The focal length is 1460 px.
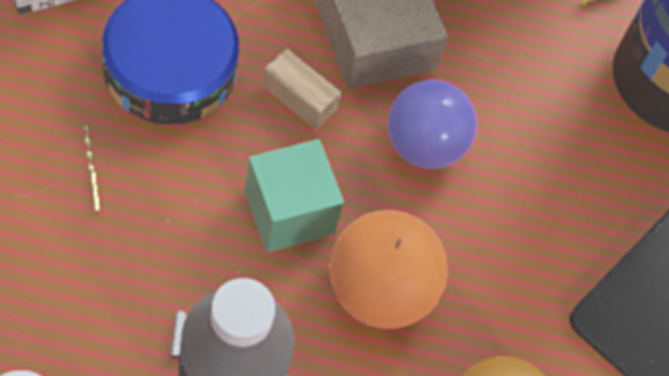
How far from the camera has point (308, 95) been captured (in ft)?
2.94

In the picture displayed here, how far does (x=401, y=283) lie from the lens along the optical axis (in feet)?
2.66

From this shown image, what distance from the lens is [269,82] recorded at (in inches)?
35.94

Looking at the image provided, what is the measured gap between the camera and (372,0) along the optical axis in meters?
0.91

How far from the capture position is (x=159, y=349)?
83.7 centimetres

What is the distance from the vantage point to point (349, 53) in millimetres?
907

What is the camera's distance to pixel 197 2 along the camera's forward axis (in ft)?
2.97

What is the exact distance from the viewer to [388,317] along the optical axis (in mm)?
822
